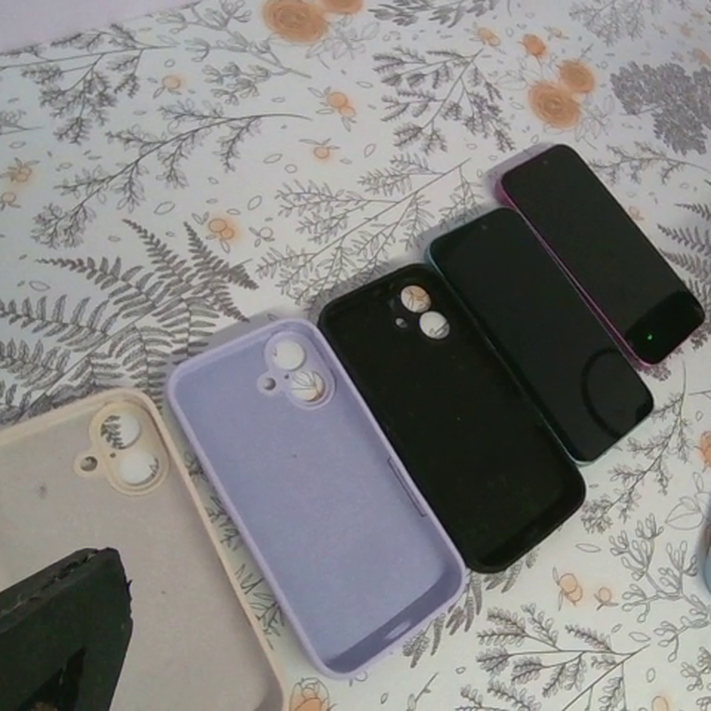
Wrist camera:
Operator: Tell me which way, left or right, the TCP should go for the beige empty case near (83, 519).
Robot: left
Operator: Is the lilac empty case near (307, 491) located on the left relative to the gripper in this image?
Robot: yes
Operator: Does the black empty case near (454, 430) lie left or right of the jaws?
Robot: right
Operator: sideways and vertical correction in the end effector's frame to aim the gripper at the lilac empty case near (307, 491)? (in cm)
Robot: 5.3 cm to the left, 10.5 cm down
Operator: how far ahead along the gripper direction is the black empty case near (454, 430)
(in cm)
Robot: roughly 20.1 cm
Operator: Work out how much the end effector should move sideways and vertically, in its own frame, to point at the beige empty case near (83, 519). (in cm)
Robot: 13.7 cm to the left, 9.6 cm down
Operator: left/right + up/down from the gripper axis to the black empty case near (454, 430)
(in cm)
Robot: 1.3 cm to the right, 9.7 cm down
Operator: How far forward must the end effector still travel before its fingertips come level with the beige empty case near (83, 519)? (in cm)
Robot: roughly 12.9 cm
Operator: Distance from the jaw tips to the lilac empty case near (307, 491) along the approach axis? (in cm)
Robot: roughly 16.2 cm
